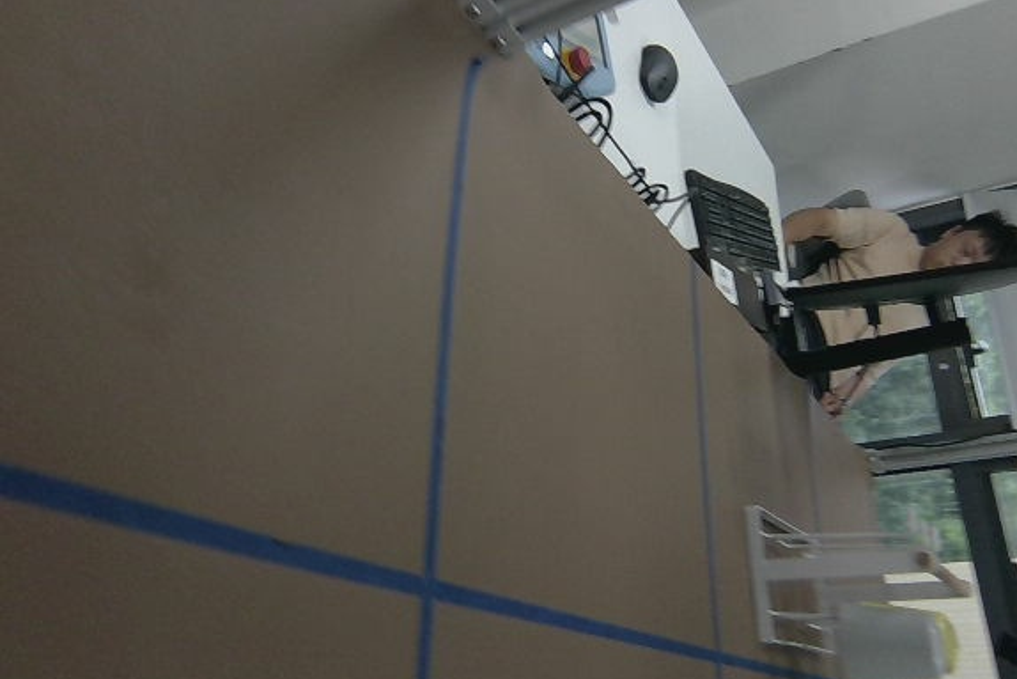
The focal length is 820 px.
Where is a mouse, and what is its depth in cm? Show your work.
Location: (659, 68)
Edges: (659, 46), (659, 101)
Apparent size = 101 - 46 = 55 px
Real size ≈ 8.4 cm
Distance from the camera = focal length * real size / apparent size = 820 * 8.4 / 55 = 125.2 cm
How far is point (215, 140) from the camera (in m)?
0.363
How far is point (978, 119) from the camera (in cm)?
260.3
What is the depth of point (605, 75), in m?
0.985
